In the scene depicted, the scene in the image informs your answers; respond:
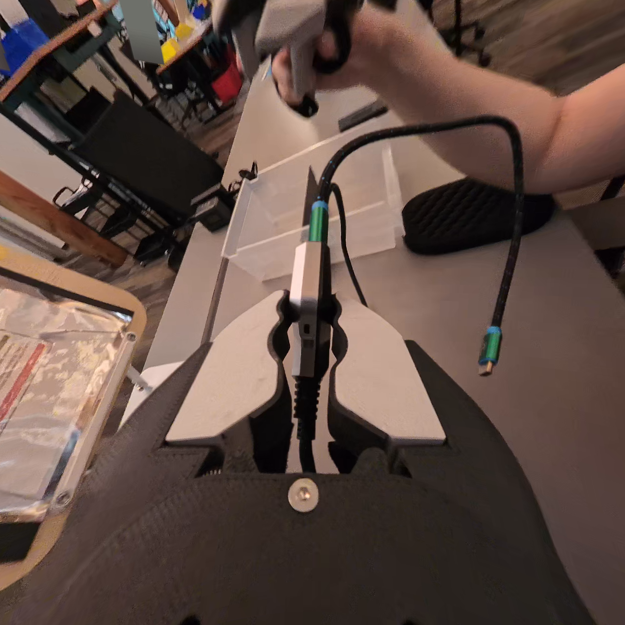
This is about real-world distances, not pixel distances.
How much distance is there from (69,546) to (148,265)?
2877 mm

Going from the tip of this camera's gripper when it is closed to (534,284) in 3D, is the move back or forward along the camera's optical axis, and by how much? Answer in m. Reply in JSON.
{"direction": "forward", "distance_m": 0.167}

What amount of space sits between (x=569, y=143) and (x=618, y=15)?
217.2 centimetres

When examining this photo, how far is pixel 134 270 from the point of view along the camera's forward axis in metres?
2.566

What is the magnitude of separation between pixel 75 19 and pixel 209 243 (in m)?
2.563

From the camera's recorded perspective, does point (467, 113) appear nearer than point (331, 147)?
Yes

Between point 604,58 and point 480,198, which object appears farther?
point 604,58

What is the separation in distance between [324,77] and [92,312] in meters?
0.411

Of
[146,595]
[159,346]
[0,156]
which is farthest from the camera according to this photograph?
[0,156]

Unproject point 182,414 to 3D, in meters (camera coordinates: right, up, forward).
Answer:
(-0.034, -0.026, 0.068)

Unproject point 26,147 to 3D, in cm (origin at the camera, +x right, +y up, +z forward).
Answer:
(-396.9, 228.4, 363.9)

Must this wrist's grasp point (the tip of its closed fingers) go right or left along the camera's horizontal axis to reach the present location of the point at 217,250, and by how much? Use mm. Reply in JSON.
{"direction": "left", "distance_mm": 241}

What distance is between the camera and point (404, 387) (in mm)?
77

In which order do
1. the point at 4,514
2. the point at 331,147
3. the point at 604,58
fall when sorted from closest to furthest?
the point at 4,514
the point at 331,147
the point at 604,58

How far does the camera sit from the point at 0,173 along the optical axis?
2.029 m

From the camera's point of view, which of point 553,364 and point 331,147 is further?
point 331,147

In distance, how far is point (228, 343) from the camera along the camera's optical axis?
92 millimetres

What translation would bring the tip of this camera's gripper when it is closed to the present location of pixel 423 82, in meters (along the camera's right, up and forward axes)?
(0.112, 0.222, 0.118)

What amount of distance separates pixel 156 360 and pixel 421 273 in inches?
21.52

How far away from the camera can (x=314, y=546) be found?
0.043 m

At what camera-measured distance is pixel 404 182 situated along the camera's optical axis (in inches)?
19.24

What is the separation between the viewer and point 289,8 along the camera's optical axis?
0.520ft

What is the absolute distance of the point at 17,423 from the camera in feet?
0.941

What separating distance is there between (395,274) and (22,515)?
51.6cm

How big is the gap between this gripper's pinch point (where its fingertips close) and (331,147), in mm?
454

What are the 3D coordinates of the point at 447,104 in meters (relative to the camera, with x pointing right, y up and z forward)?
(0.141, 0.217, 0.275)

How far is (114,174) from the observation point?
30.92 inches
